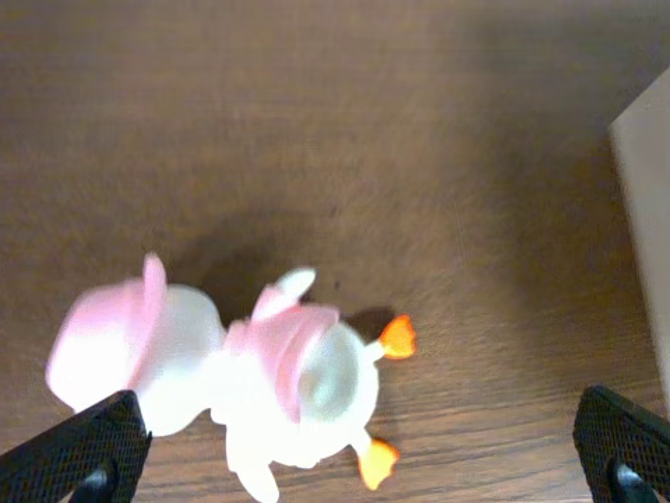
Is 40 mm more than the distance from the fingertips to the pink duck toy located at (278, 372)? No.
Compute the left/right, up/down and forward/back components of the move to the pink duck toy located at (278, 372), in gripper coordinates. 27 mm left, 25 mm down and 41 mm forward.
